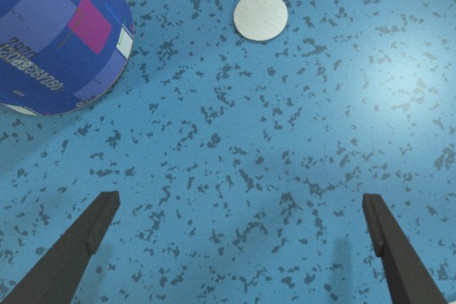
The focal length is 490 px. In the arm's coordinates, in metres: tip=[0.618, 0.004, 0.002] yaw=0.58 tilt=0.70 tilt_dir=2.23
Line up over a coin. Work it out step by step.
Coin: at (261, 16)
Where the gripper would land if it went straight down: (250, 206)
Offset right in the image: about 0.003 m
Offset up in the image: about 0.076 m
Image right, in the arm's axes = (cos(yaw), sin(yaw)) = (cos(0.58), sin(0.58)) = (0.836, 0.548)
Image up, in the arm's axes = (-sin(yaw), cos(yaw)) = (-0.548, 0.836)
Move = offset right * image right + offset up * image up = 0.003 * (0.836, 0.548) + 0.076 * (-0.548, 0.836) = (-0.039, 0.065) m
Goal = tip + move = (0.618, 0.004) + (-0.039, 0.065) = (0.579, 0.069) m
Distance to move = sqrt((-0.039)^2 + 0.065^2) = 0.076 m
Already lined up (within 0.02 m)? 0.076 >= 0.02, so no
